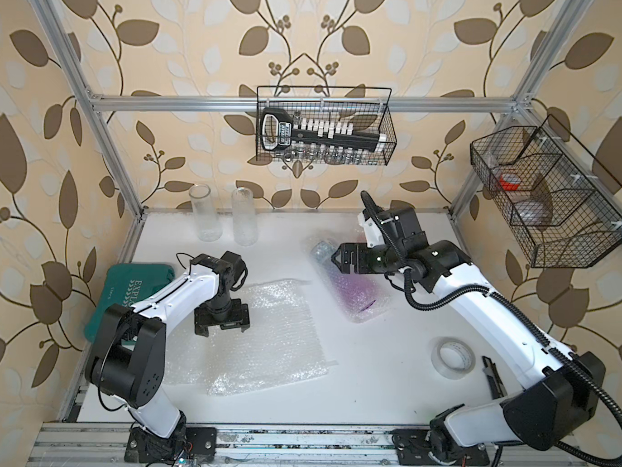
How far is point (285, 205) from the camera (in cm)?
125.6
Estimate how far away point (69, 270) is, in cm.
88.0
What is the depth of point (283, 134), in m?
0.868
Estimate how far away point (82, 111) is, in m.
0.941
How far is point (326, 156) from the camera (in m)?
0.909
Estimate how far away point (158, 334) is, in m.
0.459
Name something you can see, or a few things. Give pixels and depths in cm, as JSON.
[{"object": "clear ribbed glass vase", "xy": [246, 227], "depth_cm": 109.2}, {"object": "black socket set holder", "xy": [279, 128], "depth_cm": 85.4}]
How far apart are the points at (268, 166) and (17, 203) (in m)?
0.689
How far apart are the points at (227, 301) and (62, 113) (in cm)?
65.3
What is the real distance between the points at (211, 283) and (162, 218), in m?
0.692
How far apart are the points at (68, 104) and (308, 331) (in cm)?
88.6
